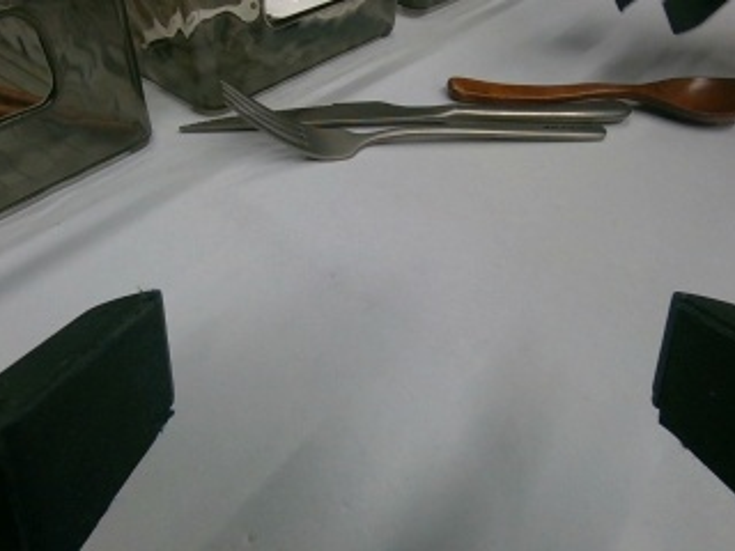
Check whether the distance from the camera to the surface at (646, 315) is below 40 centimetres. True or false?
True.
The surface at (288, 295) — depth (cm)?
That's 16.6 centimetres.
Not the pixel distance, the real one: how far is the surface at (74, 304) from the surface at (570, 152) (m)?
Close to 0.221 metres.
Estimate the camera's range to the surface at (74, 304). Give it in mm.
The depth is 153 millimetres.
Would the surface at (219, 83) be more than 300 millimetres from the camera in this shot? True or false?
False.
